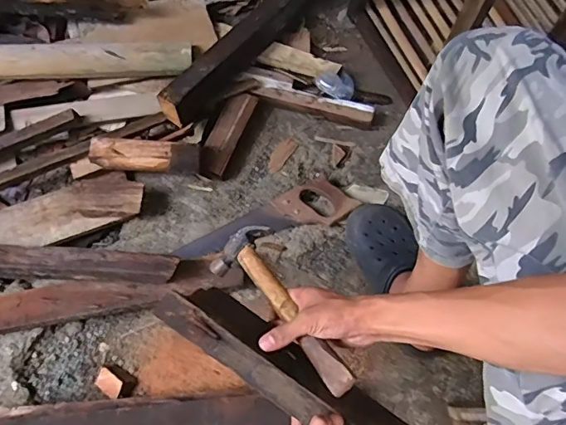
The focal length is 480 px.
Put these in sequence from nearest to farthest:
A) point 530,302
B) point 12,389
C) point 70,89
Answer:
point 530,302 → point 12,389 → point 70,89

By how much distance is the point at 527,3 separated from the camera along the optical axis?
950 millimetres

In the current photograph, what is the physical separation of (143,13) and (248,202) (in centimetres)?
44.5

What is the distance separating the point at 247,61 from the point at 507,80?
63.9cm

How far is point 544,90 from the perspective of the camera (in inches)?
17.07

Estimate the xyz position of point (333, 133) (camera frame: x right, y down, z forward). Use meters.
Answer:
(0.100, -0.157, 0.951)

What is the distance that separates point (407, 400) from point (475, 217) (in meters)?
0.451

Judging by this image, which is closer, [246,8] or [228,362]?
[228,362]

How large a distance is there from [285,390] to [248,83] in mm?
613

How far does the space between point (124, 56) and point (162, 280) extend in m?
0.432

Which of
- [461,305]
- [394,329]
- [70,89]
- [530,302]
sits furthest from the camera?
[70,89]

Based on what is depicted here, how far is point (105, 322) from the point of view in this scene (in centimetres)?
86.5

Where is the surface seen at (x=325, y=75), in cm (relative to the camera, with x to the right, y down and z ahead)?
(8.3, -26.7, 93.2)

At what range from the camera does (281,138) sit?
95.1 centimetres

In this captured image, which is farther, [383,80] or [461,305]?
[383,80]

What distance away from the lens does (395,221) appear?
33.02 inches

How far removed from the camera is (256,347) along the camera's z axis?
20.33 inches

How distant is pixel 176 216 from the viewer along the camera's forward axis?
2.969 ft

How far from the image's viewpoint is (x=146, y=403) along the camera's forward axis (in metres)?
0.747

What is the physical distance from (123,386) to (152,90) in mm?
558

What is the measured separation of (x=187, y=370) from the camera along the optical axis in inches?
32.13

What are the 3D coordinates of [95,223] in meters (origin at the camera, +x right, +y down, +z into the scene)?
(-0.346, 0.021, 0.882)
